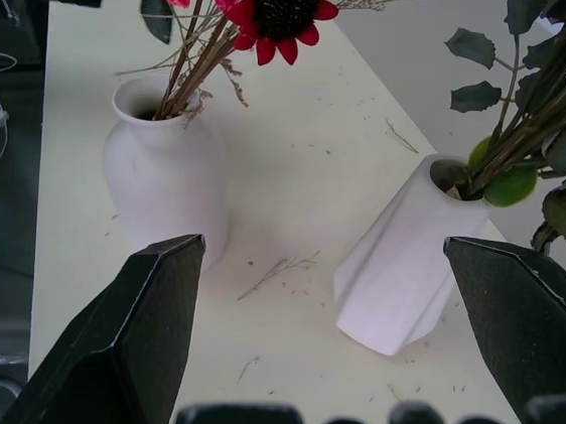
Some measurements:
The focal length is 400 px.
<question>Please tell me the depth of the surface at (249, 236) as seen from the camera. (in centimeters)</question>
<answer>approx. 34.2 centimeters</answer>
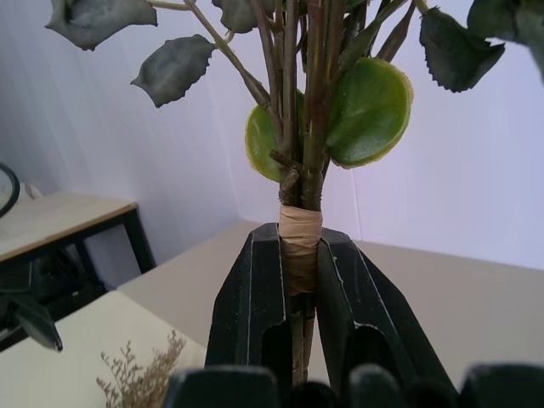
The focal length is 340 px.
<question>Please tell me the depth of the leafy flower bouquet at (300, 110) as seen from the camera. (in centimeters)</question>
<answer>approx. 8.7 centimeters</answer>
